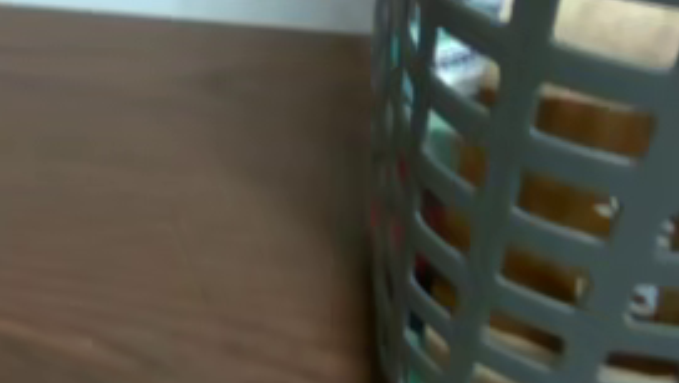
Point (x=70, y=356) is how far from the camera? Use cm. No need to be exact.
around 32 centimetres
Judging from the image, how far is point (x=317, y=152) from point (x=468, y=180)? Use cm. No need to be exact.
around 27 centimetres
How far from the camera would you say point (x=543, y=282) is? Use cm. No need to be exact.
around 23 centimetres
